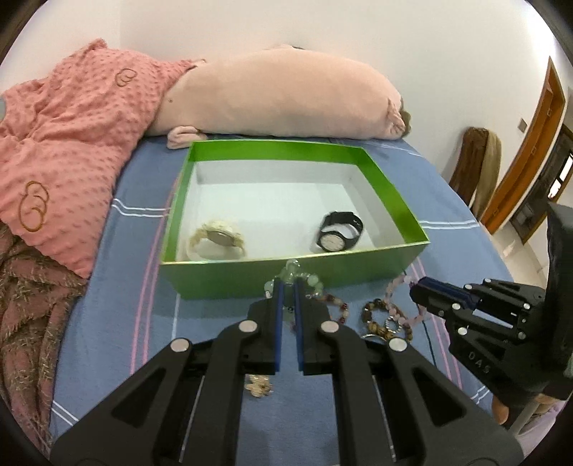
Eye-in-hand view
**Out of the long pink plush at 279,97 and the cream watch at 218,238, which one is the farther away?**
long pink plush

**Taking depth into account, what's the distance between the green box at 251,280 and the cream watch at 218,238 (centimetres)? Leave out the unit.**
7.2

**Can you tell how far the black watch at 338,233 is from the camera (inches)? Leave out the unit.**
10.1

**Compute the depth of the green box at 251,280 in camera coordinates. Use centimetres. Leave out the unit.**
19.2

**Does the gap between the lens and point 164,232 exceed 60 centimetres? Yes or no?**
No.

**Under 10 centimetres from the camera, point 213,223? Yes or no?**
No.

